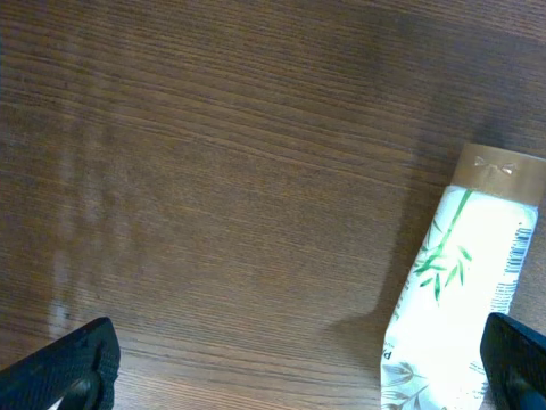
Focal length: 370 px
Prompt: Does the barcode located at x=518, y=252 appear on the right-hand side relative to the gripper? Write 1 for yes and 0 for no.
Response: 1

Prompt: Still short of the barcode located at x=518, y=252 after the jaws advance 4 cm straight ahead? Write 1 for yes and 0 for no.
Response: 1

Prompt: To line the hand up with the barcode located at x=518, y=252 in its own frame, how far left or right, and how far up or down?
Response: 11.9 cm to the right / 3.9 cm down

